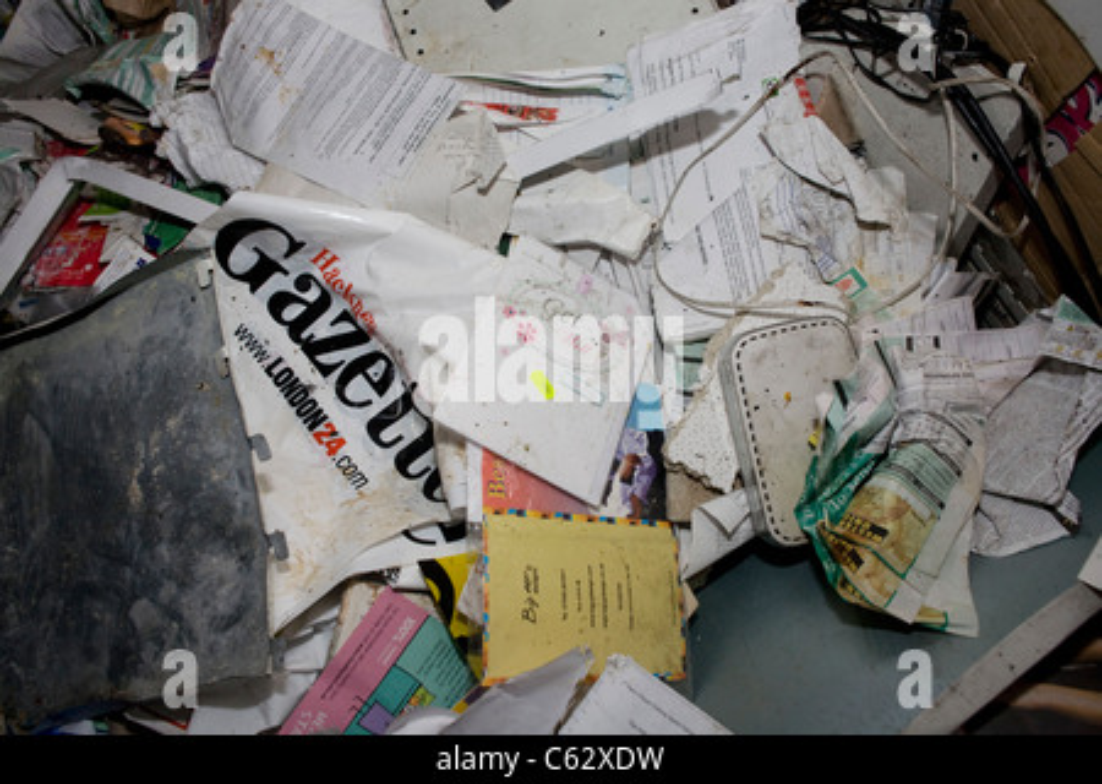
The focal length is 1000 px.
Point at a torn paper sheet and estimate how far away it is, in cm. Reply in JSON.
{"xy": [547, 371], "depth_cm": 90.8}
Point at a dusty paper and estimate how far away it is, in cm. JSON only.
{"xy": [899, 488], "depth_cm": 78.9}
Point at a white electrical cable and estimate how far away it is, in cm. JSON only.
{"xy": [899, 145], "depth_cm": 95.4}
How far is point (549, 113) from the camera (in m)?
1.052
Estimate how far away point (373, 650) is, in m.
0.892
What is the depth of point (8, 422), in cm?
90.9
